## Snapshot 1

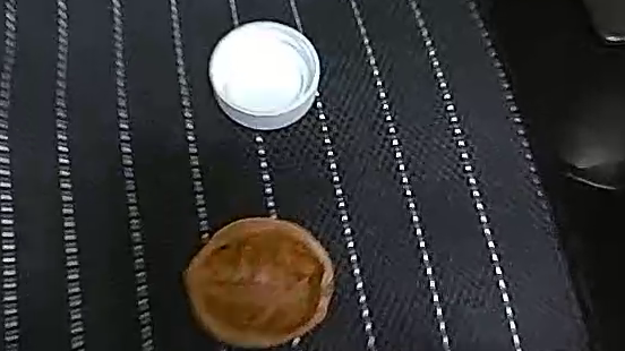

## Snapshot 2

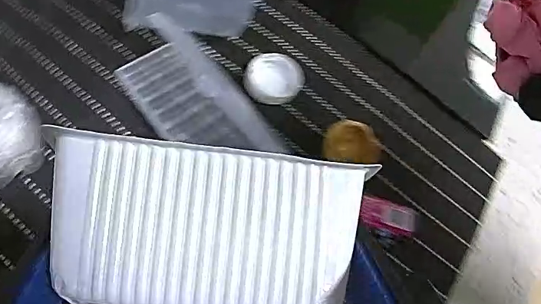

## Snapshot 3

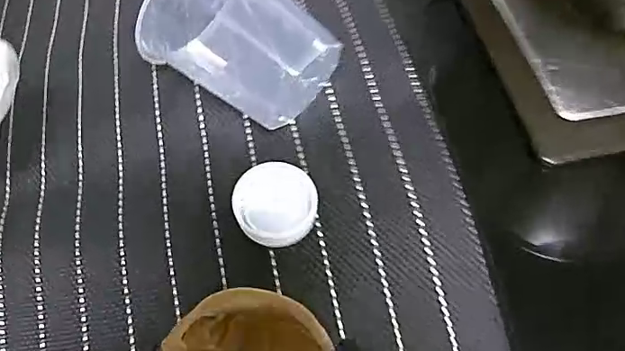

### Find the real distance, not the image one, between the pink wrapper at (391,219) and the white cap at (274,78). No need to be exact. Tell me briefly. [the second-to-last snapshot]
It comes to 11 centimeters.

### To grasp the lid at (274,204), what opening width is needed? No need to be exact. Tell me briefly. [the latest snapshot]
Close to 3 centimeters.

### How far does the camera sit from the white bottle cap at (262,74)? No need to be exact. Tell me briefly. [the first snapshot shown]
It's roughly 21 centimeters from the lens.

